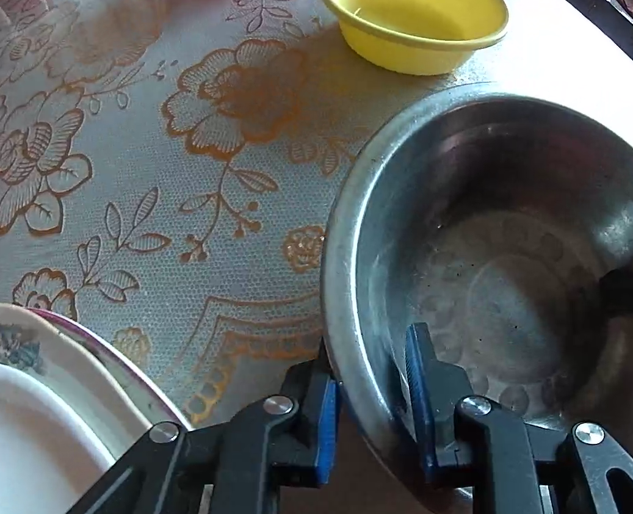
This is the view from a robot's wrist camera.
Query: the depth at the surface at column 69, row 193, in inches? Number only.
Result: 7.0
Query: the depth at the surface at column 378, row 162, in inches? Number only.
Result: 4.7
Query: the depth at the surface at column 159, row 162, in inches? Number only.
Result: 7.1
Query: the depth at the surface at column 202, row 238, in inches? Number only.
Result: 6.5
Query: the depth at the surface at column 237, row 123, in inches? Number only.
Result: 7.4
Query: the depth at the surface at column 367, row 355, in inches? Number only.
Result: 3.9
